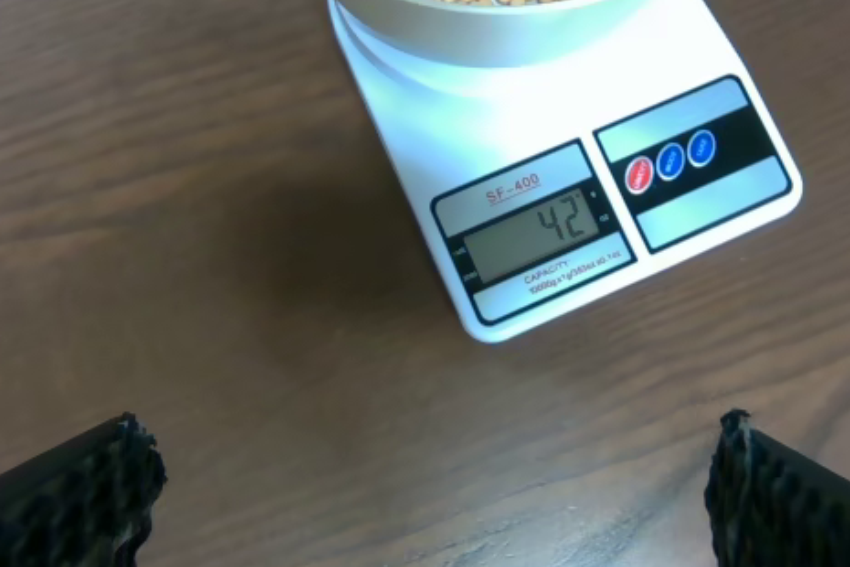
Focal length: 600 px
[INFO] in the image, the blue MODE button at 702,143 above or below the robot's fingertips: above
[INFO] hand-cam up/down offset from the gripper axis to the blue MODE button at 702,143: up 0.6cm
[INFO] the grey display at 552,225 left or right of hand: right
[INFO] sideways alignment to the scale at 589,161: right 6.2cm
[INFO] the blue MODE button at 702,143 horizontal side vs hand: right
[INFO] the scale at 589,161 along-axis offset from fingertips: 16.1cm
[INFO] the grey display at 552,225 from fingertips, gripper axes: right 4.6cm, down 2.2cm, forward 14.6cm
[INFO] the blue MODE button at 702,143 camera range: 24.2cm
